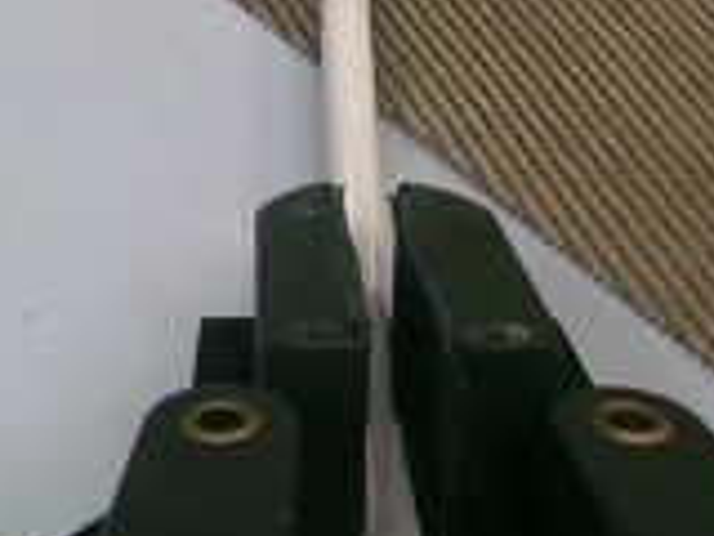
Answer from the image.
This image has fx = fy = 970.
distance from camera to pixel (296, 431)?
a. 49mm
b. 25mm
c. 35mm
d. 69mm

d.

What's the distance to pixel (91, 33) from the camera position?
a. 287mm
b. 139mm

b.

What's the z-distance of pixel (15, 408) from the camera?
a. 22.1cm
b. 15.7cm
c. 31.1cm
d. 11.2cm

d.

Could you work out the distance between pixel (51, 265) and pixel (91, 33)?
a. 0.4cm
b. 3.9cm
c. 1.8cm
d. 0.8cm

b.

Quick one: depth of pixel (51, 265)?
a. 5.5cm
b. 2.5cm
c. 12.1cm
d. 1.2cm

c.

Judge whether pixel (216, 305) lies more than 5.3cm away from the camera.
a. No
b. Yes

b.

